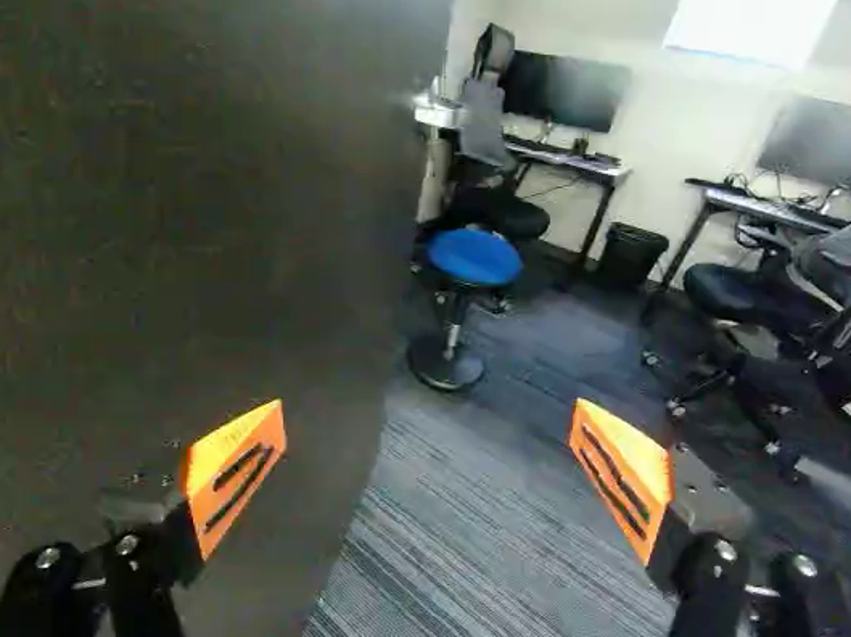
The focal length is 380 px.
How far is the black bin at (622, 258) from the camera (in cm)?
241.9
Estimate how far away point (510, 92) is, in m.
2.533
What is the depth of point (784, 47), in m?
1.884
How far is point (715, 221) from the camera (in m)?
2.361
